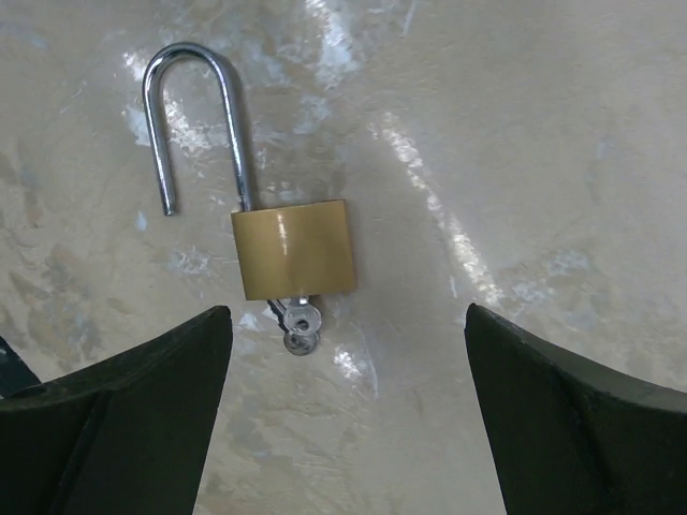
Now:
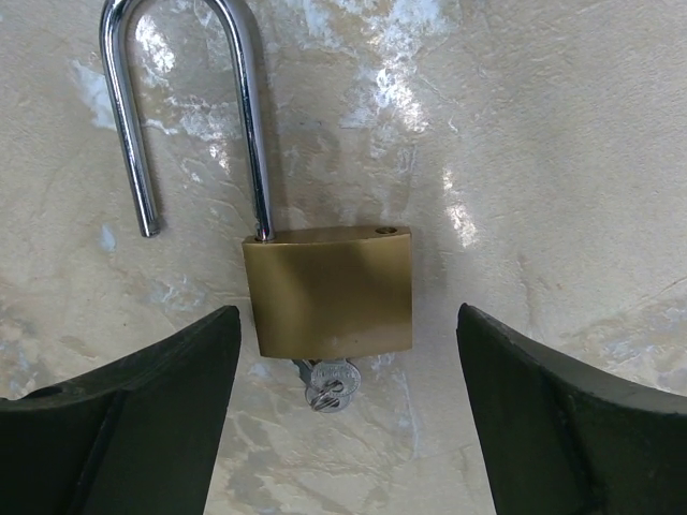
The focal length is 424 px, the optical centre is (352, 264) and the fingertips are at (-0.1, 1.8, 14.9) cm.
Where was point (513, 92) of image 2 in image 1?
[407, 103]
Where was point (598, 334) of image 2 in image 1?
[507, 280]
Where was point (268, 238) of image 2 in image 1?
[248, 209]
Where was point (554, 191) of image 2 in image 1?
[449, 169]
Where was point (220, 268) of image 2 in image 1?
[217, 239]
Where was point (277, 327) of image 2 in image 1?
[257, 275]
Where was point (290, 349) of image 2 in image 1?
[267, 291]
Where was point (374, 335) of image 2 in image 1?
[326, 276]
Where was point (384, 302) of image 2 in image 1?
[331, 250]
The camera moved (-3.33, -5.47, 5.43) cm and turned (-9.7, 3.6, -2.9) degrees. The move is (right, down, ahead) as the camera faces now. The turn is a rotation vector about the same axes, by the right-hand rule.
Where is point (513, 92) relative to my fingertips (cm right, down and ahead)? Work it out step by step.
Same point in image 1: (407, 103)
Lens distortion: small
Corrected for the turn = (407, 103) rotated by (9.7, -3.6, 2.9) degrees = (394, 19)
Parallax in x = 394 − 513 = -119 px
Pixels from centre = 394 − 352 = 42 px
Depth = (focal length × move right − pixels from centre × move ahead) / parallax = (424 × (-3.33) − 42 × 5.43) / (-119) = (-1411.92 − 228.06) / (-119) = -1639.98 / (-119) = 13.8 cm
Right of the camera = (x − centre x) × depth / focal length = (513 − 352) × 13.8 / 424 = 5.2 cm
Down from the camera = (y − centre y) × depth / focal length = (92 − 264) × 13.8 / 424 = -5.6 cm
From the fingertips = (right, down, depth) − fingertips = (5.2, -5.6, 13.8) − (-0.1, 1.8, 14.9) = (5.3, -7.4, -1.1) cm
Between the fingers? no
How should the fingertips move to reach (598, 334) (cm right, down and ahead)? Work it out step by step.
Same point in image 1: (507, 280)
Lens distortion: small
Corrected for the turn = (507, 280) rotated by (9.7, -3.6, 2.9) degrees = (479, 215)
Parallax in x = 479 − 598 = -119 px
Pixels from centre = 479 − 352 = 127 px
Depth = (focal length × move right − pixels from centre × move ahead) / parallax = (424 × (-3.33) − 127 × 5.43) / (-119) = (-1411.92 − 689.61) / (-119) = -2101.53 / (-119) = 17.7 cm
Right of the camera ≈ 10.5 cm
Down from the camera ≈ 2.9 cm
From the fingertips = (right, down, depth) − fingertips = (10.5, 2.9, 17.7) − (-0.1, 1.8, 14.9) = (10.6, 1.1, 2.8) cm
Between the fingers? no
